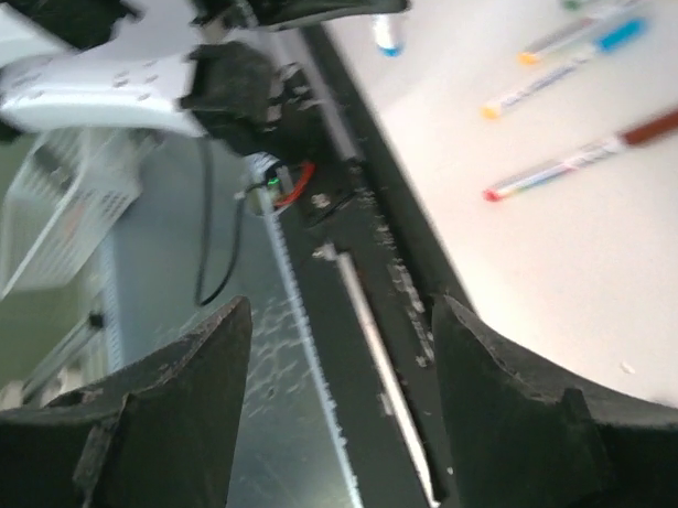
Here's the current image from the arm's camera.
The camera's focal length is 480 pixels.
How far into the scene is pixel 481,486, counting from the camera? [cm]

9.5 centimetres

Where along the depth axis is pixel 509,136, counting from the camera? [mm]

378 millimetres

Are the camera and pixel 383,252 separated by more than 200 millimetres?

yep

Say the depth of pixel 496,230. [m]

0.369 metres

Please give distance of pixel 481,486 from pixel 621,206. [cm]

28.4 centimetres

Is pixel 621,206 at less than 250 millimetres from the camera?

nope

